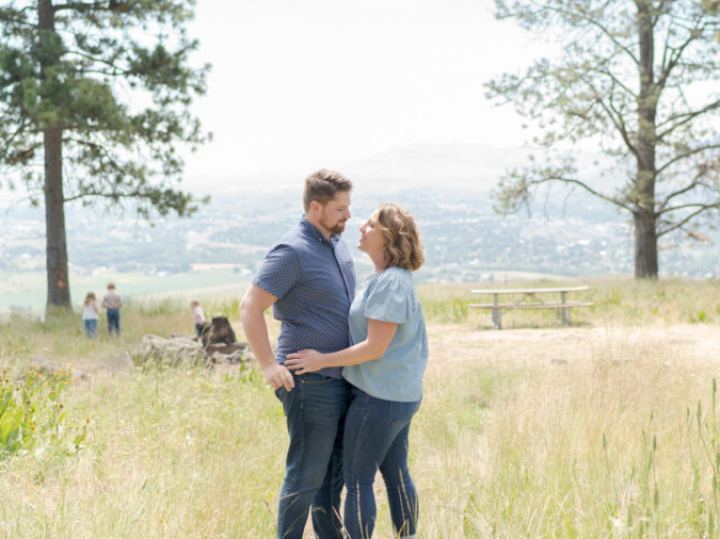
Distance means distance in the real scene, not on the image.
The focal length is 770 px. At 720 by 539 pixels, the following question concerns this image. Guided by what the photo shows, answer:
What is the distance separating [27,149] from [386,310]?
49.3ft

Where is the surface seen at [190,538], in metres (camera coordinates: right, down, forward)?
(-0.78, 1.25, 3.63)

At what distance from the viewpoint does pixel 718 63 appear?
18.6 m

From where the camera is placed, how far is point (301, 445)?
3.58 m

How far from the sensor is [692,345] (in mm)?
9906

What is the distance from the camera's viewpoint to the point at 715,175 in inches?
756

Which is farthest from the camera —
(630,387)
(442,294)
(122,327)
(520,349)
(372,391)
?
(442,294)

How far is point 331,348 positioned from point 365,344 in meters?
0.22

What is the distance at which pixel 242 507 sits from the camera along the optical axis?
161 inches

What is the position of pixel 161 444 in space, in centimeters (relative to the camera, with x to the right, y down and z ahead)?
(-136, 121, 537)

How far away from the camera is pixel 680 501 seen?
347 cm

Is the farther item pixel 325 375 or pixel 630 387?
pixel 630 387

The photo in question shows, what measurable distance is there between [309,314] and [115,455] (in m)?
2.26

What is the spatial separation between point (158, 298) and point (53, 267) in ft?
9.26

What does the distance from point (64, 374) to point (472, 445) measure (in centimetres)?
440

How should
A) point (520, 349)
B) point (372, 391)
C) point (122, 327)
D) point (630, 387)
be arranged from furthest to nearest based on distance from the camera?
1. point (122, 327)
2. point (520, 349)
3. point (630, 387)
4. point (372, 391)

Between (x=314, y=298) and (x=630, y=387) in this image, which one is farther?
(x=630, y=387)

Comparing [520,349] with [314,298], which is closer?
[314,298]

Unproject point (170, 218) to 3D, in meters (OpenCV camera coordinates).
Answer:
(-4.05, -1.09, 16.65)

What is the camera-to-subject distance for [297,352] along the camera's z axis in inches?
138

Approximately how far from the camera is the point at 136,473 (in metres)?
4.56

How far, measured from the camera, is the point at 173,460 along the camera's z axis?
4.99m

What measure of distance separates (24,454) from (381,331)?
292 centimetres
